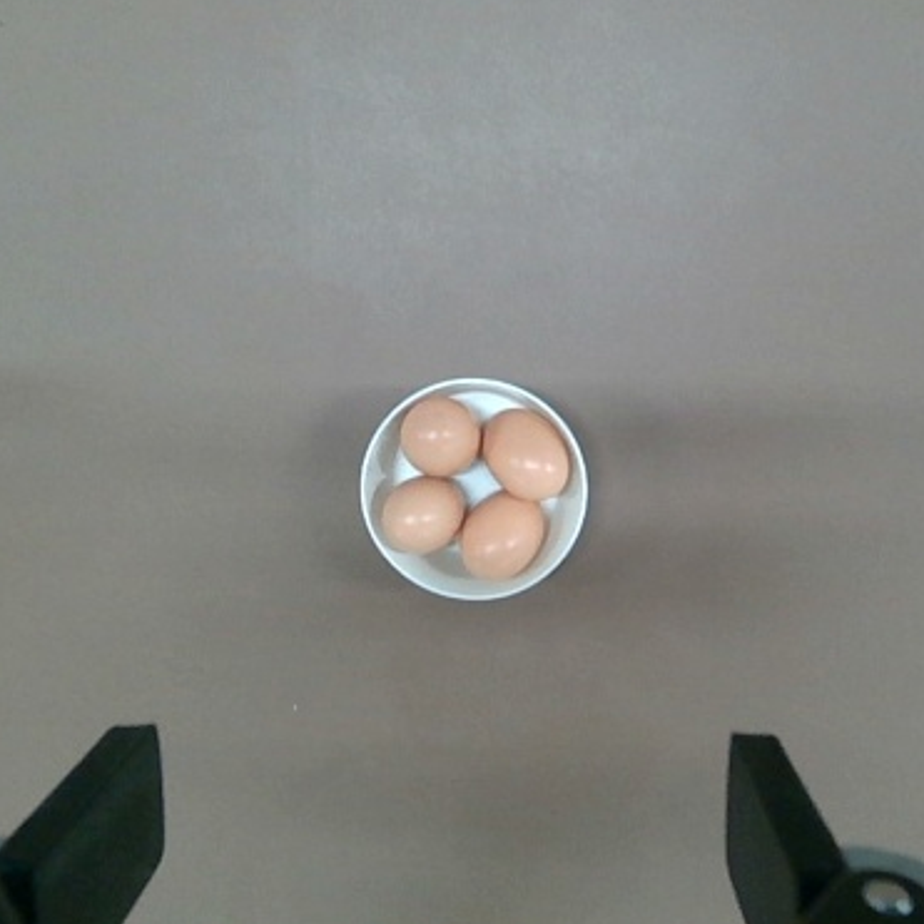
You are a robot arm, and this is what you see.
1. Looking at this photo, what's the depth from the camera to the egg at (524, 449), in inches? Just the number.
19.8
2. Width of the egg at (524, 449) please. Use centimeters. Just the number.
4.5
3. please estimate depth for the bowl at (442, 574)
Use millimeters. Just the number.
522
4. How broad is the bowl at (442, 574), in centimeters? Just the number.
11.9
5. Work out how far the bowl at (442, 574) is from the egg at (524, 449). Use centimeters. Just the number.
8.4
